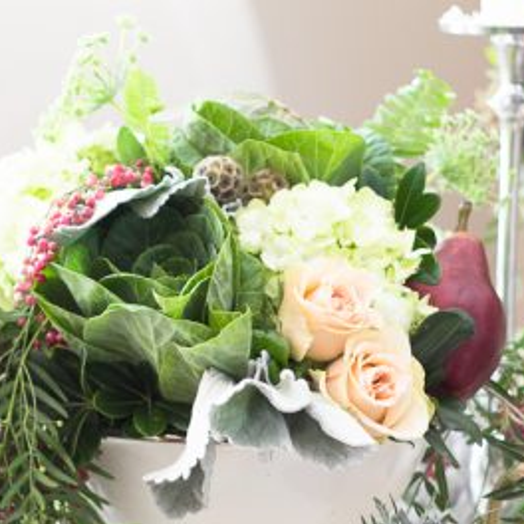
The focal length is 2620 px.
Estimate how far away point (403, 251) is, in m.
1.398
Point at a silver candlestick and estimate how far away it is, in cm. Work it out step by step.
Pixel: (511, 120)
Endpoints: (511, 20), (511, 334)
Size in the image = 334 − 20 = 314 px
Real size ≈ 19.8 cm
Distance from the camera = focal length × real size / size in the image = 2620 × 19.8 / 314 = 165.2 cm
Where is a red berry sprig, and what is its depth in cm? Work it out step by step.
Pixel: (70, 219)
Endpoints: (18, 322), (139, 161)
Size in the image = √((139 − 18)² + (322 − 161)²) = 201 px
Real size ≈ 10.6 cm
Distance from the camera = focal length × real size / size in the image = 2620 × 10.6 / 201 = 138.2 cm
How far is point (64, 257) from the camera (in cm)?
138.1
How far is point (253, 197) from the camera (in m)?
1.418
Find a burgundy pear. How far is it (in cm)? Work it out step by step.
Pixel: (475, 304)
Endpoints: (461, 207), (473, 393)
Size in the image = √((473 − 461)² + (393 − 207)²) = 186 px
Real size ≈ 10.1 cm
Distance from the camera = focal length × real size / size in the image = 2620 × 10.1 / 186 = 142.3 cm
